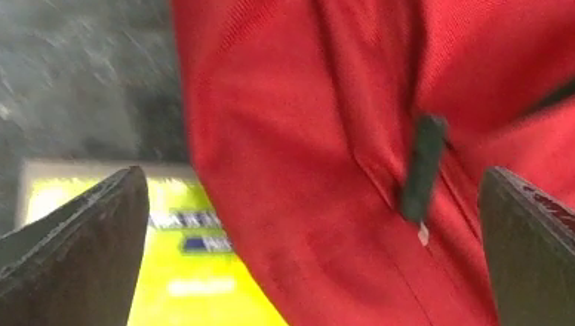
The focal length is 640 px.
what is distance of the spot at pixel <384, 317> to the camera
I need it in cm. 22.2 centimeters
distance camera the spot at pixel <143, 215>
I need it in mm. 147 millimeters
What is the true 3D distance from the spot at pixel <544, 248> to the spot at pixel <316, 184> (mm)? 123 millimeters
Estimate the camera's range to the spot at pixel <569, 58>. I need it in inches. 10.7 inches
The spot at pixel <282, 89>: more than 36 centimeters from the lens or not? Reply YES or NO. NO
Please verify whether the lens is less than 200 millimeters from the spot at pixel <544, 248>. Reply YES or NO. YES
